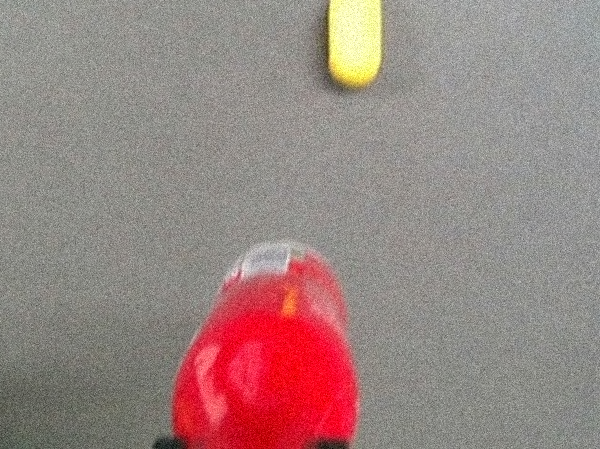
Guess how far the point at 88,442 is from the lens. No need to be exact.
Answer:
Approx. 27 in
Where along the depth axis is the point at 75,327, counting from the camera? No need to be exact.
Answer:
Approx. 26 in
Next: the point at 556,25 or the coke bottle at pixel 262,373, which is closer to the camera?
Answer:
The coke bottle at pixel 262,373
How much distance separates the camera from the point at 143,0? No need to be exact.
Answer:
Approx. 24 in
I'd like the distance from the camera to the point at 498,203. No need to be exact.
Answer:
Approx. 26 in
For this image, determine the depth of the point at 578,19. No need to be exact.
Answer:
Approx. 25 in
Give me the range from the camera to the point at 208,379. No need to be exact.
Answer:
Approx. 7 in
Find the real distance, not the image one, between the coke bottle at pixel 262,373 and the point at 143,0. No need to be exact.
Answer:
Approx. 20 in
